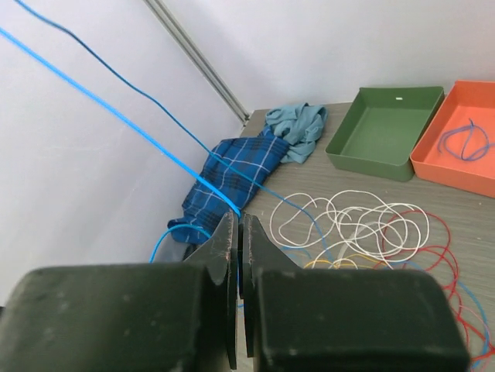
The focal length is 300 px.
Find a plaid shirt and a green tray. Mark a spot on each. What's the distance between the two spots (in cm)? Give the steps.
Plaid shirt: at (255, 156), depth ≈ 80.1 cm
Green tray: at (382, 127), depth ≈ 70.7 cm
Gap across the image ≈ 30.2 cm
Depth gap = 80.1 − 70.7 = 9.4 cm
Straight-line distance = √(gap across the image² + depth gap²) = √(30.2² + 9.4²) = 31.6 cm
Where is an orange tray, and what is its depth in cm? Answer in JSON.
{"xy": [469, 100], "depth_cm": 59.9}
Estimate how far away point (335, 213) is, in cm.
64.8
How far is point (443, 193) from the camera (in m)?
0.547
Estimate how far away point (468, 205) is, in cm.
51.3
